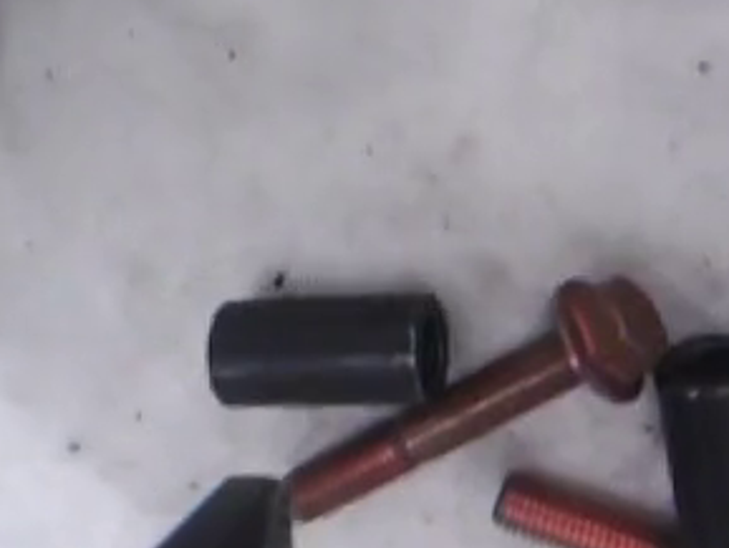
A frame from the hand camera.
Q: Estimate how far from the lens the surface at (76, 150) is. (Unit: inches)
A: 8.2 inches
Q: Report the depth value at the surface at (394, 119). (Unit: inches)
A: 7.5 inches
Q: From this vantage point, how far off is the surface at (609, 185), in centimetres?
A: 18.6 centimetres
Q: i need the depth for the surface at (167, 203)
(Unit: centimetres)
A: 20.9 centimetres
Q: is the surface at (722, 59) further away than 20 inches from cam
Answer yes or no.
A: No
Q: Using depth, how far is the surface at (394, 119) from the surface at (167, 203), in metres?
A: 0.042 metres
